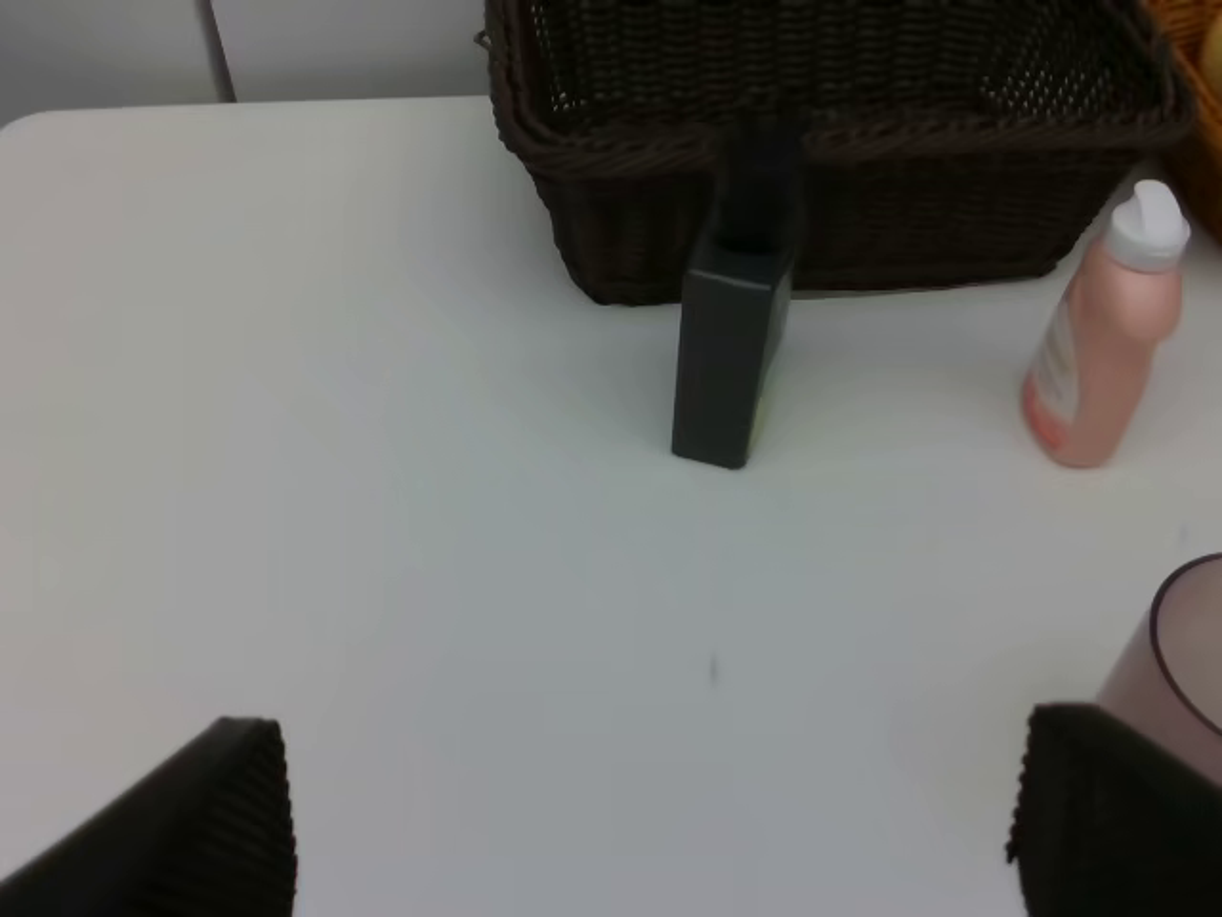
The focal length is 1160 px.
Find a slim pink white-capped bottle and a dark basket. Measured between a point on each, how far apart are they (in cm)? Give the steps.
Slim pink white-capped bottle: at (1083, 386), depth ≈ 46.1 cm
Dark basket: at (978, 125), depth ≈ 47.8 cm
Difference in the image plane ≈ 11.4 cm
Depth difference = 47.8 - 46.1 = 1.7 cm
Total distance = √(difference in the image plane² + depth difference²) = √(11.4² + 1.7²) = 11.5 cm
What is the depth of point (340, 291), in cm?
55.3
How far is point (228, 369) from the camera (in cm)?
51.8
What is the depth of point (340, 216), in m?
0.588
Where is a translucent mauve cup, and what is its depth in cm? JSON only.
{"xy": [1165, 686], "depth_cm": 32.2}
